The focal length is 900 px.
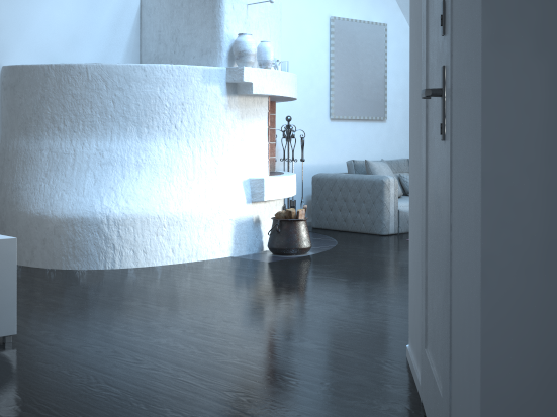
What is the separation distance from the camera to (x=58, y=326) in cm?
481

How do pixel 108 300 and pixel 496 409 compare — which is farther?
pixel 108 300

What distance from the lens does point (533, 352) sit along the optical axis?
178 cm

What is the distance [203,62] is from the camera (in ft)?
25.2

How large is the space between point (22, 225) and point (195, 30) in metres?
2.20

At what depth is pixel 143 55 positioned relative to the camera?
8.35 meters

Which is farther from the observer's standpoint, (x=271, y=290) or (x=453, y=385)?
(x=271, y=290)

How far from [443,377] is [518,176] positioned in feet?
3.24

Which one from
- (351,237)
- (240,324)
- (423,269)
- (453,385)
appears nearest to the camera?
(453,385)

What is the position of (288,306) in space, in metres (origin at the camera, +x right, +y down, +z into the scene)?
(0.06, 0.57, 5.34)

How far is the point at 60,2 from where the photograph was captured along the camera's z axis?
780cm

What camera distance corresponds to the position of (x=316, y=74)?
1016 centimetres

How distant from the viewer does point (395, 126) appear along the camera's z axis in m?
11.1

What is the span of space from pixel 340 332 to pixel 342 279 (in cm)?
175

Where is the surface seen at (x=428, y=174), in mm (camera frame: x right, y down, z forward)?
(532, -122, 3168)

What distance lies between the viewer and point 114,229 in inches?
271

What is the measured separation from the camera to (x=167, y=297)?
5.66 meters

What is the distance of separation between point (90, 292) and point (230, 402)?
8.68ft

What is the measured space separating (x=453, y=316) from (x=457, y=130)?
50 cm

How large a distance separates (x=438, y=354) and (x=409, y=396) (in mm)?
705

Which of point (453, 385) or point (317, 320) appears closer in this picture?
point (453, 385)

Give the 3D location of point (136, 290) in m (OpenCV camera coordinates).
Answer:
(-0.92, 0.53, 5.93)

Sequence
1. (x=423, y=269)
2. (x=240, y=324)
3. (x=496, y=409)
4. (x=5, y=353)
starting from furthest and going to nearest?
(x=240, y=324) > (x=5, y=353) > (x=423, y=269) > (x=496, y=409)
